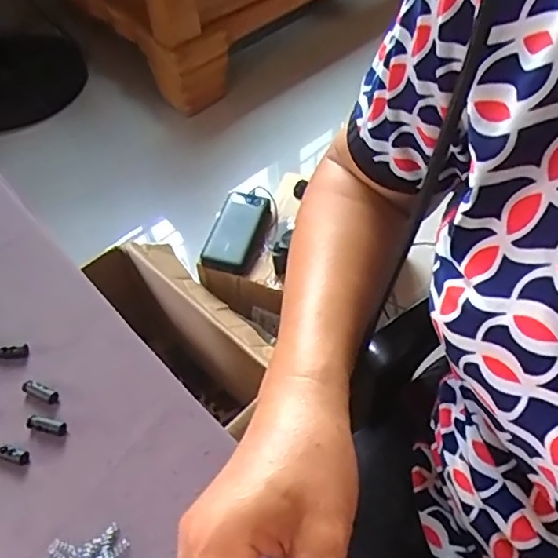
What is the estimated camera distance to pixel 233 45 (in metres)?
1.600

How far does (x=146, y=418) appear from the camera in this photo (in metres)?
0.352

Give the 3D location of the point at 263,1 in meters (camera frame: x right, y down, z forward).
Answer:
(-0.046, -0.810, 1.642)

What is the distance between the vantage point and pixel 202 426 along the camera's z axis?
0.347 metres

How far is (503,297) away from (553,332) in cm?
2.5

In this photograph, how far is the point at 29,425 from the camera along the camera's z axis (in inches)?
13.80

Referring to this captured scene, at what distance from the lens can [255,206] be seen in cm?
94.7

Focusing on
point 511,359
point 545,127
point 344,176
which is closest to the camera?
point 545,127

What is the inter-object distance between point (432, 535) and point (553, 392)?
19.2cm

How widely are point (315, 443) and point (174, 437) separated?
0.427 ft

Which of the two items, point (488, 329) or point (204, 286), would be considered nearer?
point (488, 329)

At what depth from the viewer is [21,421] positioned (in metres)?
0.358

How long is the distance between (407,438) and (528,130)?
27.0 centimetres

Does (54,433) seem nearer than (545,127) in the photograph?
No

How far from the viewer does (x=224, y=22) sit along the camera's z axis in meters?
1.576

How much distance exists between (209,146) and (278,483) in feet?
5.518

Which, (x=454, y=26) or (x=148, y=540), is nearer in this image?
(x=454, y=26)

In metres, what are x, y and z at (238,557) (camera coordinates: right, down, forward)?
(-0.015, 0.107, 0.211)

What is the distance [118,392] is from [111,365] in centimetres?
2.3

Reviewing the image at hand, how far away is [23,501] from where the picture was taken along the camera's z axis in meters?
0.325

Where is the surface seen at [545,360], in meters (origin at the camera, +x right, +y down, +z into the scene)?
(0.106, 0.032, 0.221)

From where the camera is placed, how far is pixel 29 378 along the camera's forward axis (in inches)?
14.77

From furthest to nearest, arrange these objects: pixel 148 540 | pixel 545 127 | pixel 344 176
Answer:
pixel 344 176 > pixel 148 540 > pixel 545 127
